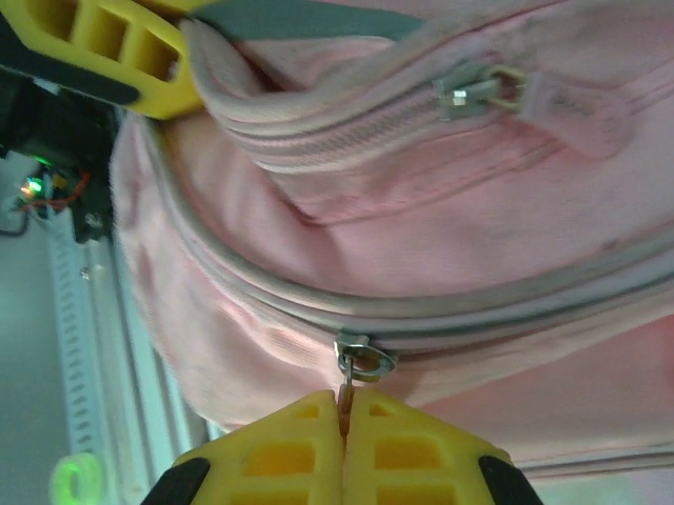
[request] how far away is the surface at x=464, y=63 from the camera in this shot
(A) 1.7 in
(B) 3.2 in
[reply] B
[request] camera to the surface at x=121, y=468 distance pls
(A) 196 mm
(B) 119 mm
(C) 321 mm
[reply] C
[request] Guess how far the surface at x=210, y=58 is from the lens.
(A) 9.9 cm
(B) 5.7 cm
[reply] A
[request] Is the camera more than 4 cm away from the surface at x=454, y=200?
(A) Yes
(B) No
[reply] A
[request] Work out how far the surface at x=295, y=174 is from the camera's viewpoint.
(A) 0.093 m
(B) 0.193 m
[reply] A
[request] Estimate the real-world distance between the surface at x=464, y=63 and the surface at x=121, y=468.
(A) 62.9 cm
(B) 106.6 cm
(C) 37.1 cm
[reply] C
